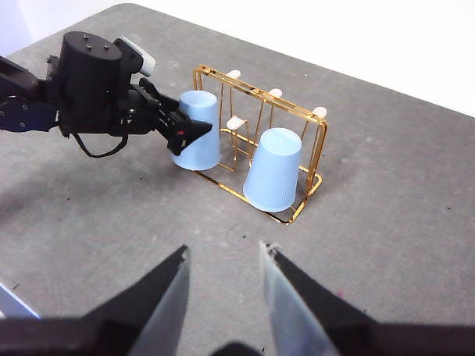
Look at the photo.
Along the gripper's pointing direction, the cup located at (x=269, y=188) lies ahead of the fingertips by 340 mm.
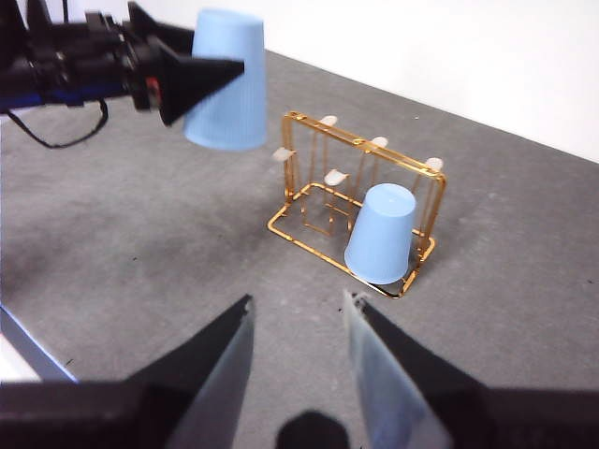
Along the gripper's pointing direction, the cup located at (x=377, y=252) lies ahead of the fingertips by 329 mm.
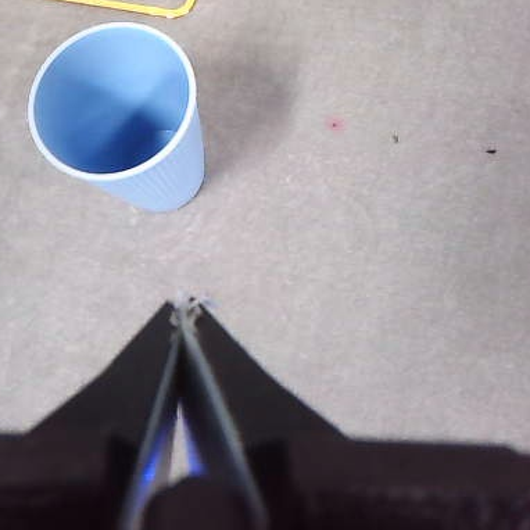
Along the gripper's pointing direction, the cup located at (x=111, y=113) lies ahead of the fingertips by 244 mm.
